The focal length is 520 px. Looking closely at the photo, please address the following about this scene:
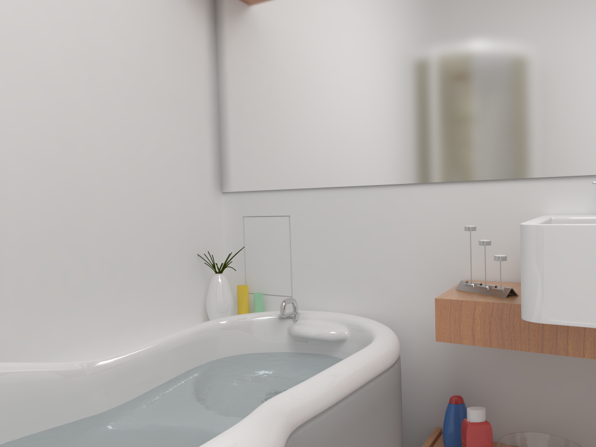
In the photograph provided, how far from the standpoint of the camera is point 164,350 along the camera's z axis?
1630 mm

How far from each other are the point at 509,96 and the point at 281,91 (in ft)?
2.84

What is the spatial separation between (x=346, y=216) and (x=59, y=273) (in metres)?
1.01

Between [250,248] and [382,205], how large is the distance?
0.63 meters

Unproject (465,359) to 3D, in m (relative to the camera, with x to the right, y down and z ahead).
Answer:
(0.57, 0.47, 1.76)

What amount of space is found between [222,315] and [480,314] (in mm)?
1067

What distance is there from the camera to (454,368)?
1.79m

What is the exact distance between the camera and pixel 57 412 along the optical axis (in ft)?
4.35

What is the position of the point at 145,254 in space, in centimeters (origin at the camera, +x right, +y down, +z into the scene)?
(-56, 11, 189)

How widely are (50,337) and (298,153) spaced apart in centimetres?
109

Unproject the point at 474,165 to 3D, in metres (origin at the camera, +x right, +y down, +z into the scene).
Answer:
(0.58, -0.19, 1.71)

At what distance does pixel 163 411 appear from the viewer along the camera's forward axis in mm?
1411

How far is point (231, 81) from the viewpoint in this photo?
86.8 inches

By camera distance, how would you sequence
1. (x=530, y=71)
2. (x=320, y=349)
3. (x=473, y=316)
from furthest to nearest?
1. (x=320, y=349)
2. (x=530, y=71)
3. (x=473, y=316)

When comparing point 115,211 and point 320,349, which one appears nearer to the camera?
point 115,211

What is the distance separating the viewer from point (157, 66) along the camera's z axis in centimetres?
194

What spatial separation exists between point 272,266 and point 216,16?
1.10 metres

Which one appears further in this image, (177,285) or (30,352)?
(177,285)

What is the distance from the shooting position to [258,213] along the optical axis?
7.15 feet

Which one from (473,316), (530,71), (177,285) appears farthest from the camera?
(177,285)

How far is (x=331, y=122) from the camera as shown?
1.97m

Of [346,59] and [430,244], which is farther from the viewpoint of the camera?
[346,59]

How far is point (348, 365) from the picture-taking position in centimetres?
133
